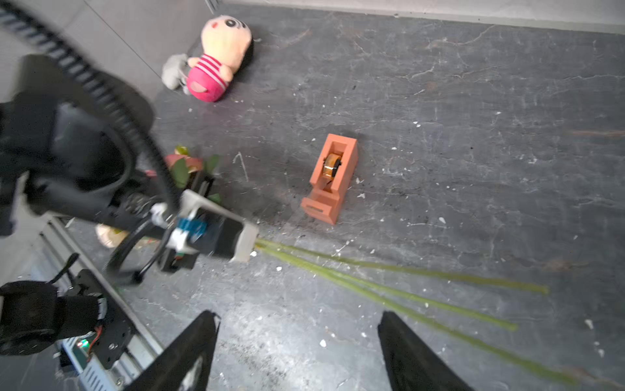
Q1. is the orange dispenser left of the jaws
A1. no

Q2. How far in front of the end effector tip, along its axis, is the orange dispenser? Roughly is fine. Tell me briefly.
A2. 9 inches along the approach axis.

